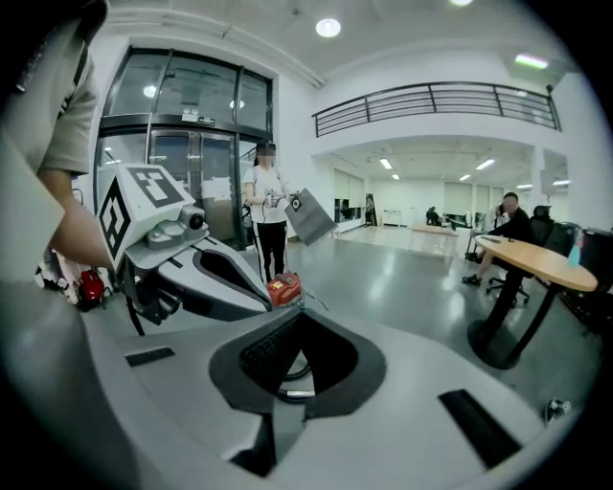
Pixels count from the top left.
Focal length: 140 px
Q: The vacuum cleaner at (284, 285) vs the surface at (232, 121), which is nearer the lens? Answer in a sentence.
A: Weighing the vacuum cleaner at (284, 285) against the surface at (232, 121) for camera distance, the nearer is the vacuum cleaner at (284, 285).
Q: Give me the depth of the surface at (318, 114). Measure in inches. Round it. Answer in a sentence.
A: Looking through the camera, the surface at (318, 114) is about 137in away.
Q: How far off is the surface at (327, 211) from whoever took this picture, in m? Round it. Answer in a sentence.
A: Along the camera's viewing axis, the surface at (327, 211) is 4.88m out.
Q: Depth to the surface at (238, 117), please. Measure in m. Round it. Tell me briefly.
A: The camera is separated from the surface at (238, 117) by 2.45m.
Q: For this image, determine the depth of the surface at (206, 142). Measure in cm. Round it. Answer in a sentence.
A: In camera coordinates, the surface at (206, 142) has a depth of 214cm.
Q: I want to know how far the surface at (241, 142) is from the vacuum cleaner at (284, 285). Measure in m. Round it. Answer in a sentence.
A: From the surface at (241, 142) to the vacuum cleaner at (284, 285) it is 3.32m.
